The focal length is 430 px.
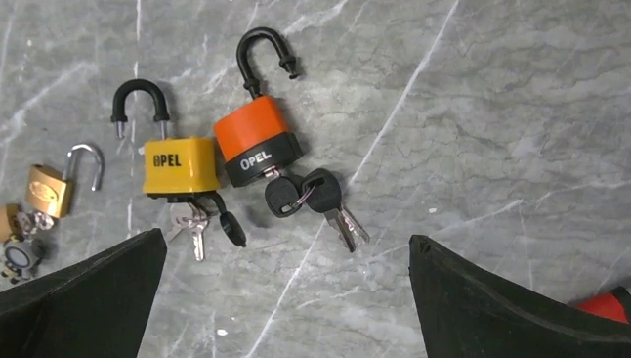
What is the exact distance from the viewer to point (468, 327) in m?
0.095

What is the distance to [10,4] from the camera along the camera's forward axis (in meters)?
0.317

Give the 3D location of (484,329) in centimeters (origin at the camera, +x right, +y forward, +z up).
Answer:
(3.5, 8.7, -3.1)

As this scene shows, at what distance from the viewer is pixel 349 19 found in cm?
24.7

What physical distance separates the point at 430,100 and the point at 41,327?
21.2cm

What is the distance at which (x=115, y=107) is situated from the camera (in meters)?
0.270

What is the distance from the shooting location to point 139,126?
11.71 inches

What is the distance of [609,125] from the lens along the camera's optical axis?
217mm

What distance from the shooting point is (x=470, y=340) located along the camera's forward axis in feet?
0.310

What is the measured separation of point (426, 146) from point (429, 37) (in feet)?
0.194

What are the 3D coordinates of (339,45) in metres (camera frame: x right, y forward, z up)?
(0.014, 0.250, 0.078)

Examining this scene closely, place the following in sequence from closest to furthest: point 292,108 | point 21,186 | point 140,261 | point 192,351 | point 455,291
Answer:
point 455,291 → point 140,261 → point 292,108 → point 192,351 → point 21,186

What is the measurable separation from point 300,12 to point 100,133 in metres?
0.173

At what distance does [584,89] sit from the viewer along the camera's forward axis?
0.218 meters

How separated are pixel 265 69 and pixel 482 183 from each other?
14.5 centimetres

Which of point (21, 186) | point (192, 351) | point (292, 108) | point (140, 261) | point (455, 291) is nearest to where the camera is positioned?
point (455, 291)

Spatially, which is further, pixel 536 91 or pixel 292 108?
pixel 292 108

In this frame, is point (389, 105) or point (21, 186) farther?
point (21, 186)

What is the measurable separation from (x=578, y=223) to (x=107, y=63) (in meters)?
0.314

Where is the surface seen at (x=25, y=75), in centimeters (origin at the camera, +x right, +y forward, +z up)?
(-22.7, 32.2, 8.1)

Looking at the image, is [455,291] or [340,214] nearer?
[455,291]

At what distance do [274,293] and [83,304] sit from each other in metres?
0.198

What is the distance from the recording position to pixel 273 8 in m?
0.258
